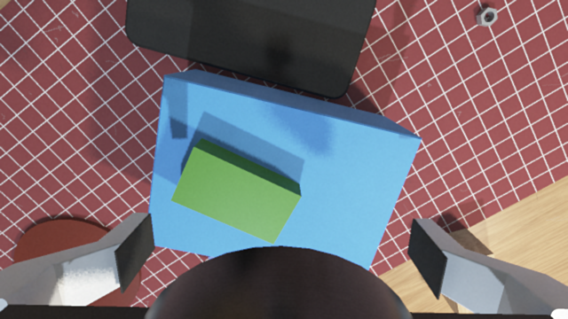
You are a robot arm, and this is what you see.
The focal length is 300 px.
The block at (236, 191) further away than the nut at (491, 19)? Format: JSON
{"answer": false}
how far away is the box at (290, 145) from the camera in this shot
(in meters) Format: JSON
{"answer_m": 0.157}
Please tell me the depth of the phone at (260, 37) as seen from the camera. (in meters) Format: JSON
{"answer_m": 0.189}
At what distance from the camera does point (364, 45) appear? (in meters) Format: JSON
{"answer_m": 0.199}
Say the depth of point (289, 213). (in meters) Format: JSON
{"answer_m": 0.152}
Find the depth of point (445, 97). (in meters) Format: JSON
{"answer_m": 0.211}
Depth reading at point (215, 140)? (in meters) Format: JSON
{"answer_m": 0.156}
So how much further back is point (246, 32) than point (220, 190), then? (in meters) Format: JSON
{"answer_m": 0.040}
